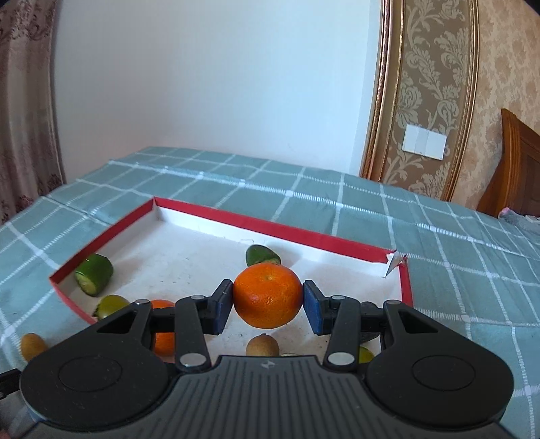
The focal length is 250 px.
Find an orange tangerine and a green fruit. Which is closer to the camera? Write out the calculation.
Orange tangerine: at (267, 295), depth ~ 11.8 cm
Green fruit: at (111, 304), depth ~ 16.4 cm
Compare the depths: 11.8 < 16.4
Closer to the camera: orange tangerine
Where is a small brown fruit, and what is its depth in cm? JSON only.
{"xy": [262, 346], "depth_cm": 16.1}
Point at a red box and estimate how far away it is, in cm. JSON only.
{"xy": [270, 225], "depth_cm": 28.2}
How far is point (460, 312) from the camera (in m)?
0.21
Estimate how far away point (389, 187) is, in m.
0.51
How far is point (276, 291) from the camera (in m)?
0.12
